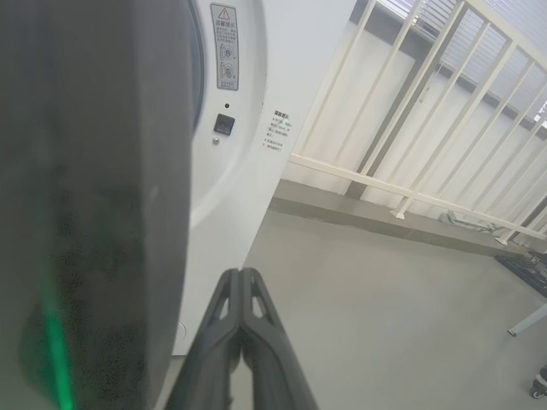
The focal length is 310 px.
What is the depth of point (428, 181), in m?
1.552
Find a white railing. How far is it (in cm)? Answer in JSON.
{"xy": [521, 197], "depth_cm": 176.5}
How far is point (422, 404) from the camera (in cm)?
74.2
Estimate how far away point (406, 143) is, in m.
1.430
